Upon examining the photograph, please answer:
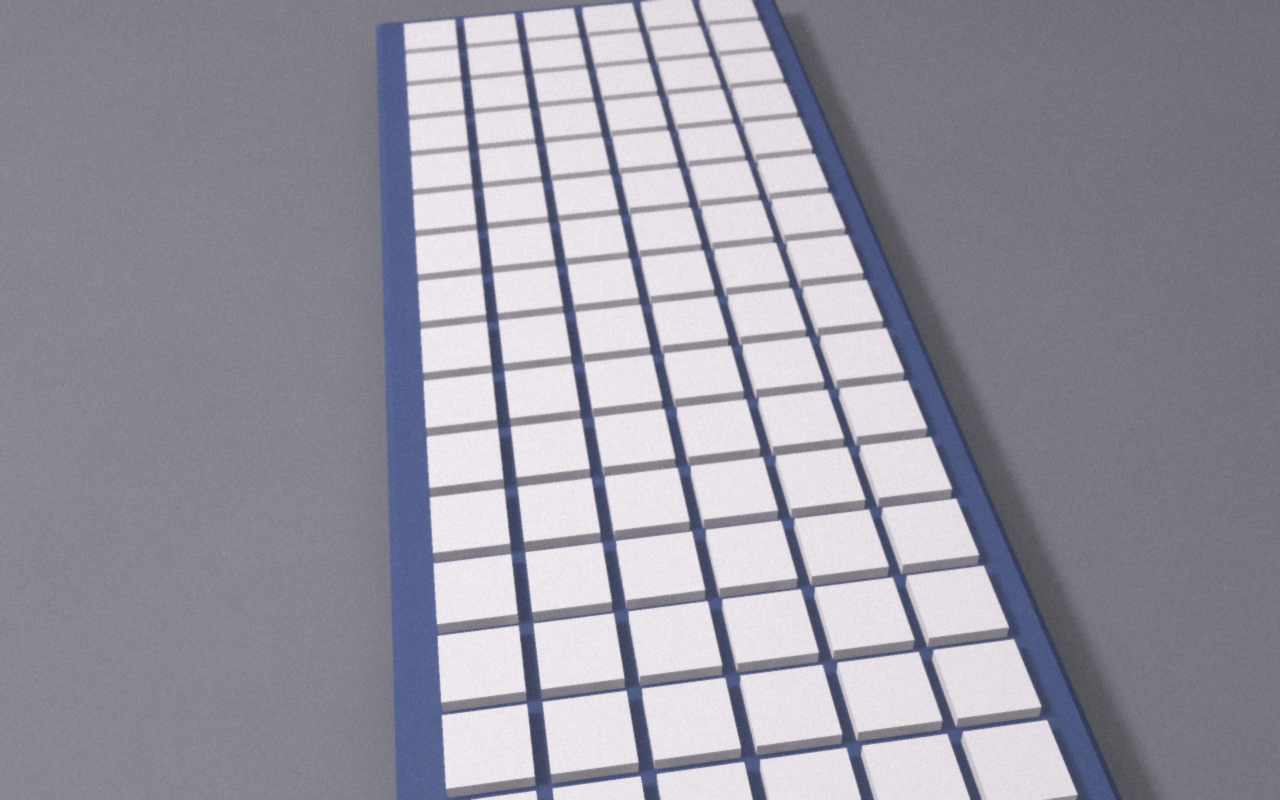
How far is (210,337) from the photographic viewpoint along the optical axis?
391mm

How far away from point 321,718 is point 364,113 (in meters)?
0.228

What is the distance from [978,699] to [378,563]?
0.437ft

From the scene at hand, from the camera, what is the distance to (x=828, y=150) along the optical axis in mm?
422

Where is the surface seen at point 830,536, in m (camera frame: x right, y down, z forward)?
(0.040, 0.028, 0.312)

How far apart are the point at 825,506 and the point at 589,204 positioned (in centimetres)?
12.3

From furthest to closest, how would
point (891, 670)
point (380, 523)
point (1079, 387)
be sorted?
1. point (1079, 387)
2. point (380, 523)
3. point (891, 670)

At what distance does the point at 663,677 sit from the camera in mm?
288

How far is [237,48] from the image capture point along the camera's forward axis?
50.0cm

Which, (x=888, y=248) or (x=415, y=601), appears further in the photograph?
(x=888, y=248)

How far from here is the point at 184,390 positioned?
1.233ft

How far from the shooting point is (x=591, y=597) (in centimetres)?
30.1

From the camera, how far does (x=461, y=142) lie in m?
0.424

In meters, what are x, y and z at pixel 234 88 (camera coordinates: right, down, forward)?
(-0.130, -0.100, 0.482)

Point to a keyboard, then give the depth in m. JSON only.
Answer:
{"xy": [677, 441], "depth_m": 0.338}

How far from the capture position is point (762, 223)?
39.2 cm

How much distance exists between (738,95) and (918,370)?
4.89 inches

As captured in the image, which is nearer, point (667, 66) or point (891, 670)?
point (891, 670)
